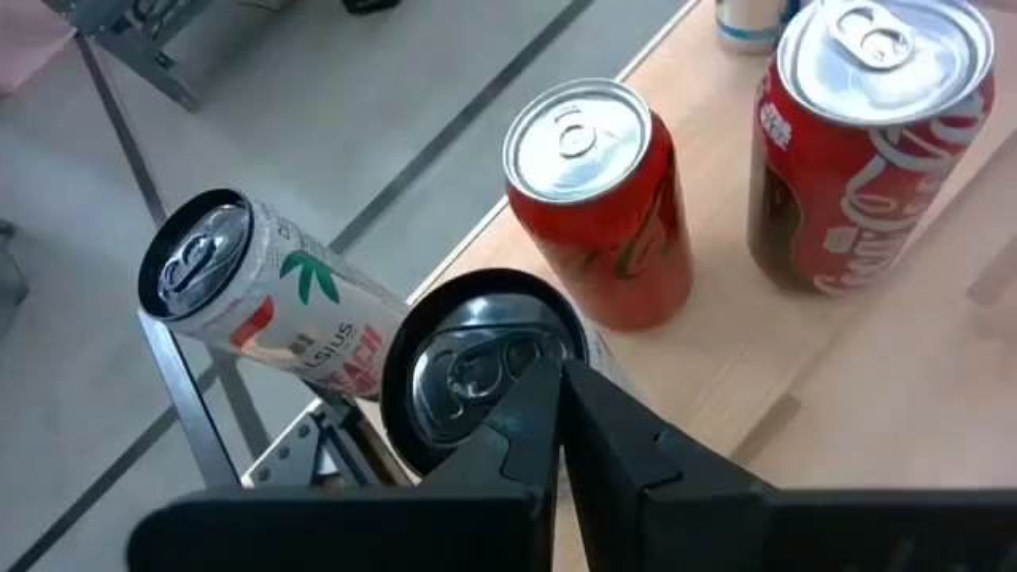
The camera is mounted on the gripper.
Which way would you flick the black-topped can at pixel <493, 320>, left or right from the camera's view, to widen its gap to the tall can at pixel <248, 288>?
right
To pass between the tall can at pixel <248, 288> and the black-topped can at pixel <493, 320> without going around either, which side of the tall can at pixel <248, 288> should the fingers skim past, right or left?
right
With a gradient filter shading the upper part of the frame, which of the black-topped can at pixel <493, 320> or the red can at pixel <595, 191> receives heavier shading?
the red can
